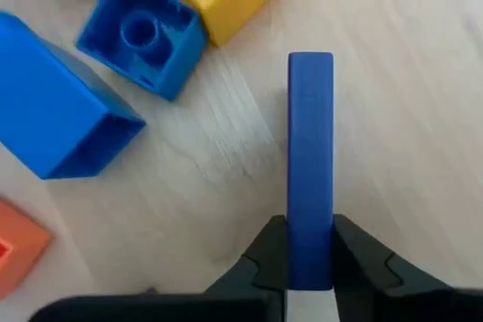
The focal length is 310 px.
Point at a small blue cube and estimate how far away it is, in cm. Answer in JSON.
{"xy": [143, 37], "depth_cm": 11.1}
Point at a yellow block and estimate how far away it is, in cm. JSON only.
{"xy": [220, 14], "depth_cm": 10.7}
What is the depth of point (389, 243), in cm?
13.1
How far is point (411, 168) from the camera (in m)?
0.131
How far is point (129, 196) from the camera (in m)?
0.128
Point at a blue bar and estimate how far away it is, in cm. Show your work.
Position in the image: (309, 76)
Edge pixels: (310, 52), (310, 289)
Apparent size = 289 − 52 = 237 px
Physical size ≈ 7.2 cm
Depth = focal length × physical size / apparent size = 310 × 7.2 / 237 = 9.4 cm
